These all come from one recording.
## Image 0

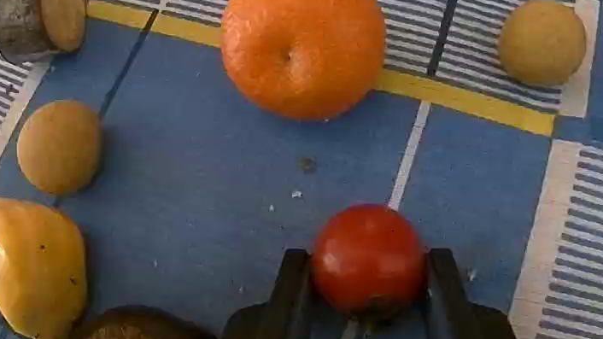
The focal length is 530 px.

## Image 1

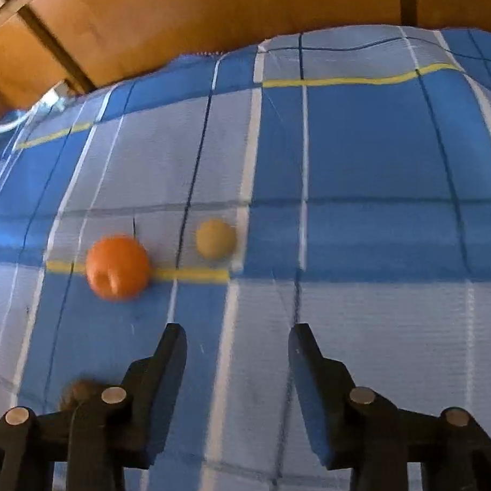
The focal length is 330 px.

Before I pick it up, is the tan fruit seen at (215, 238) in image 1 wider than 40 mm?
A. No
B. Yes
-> A. No
